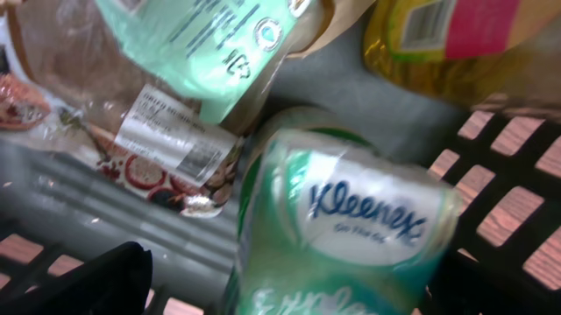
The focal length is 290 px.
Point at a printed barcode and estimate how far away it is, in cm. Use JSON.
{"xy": [203, 156], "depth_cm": 14.3}
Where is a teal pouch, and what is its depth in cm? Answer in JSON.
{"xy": [203, 43], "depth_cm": 10.8}
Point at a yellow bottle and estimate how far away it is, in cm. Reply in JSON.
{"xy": [458, 80], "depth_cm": 9.4}
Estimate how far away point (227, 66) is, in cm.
11.4
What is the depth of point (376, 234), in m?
0.07
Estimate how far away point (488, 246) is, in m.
0.12
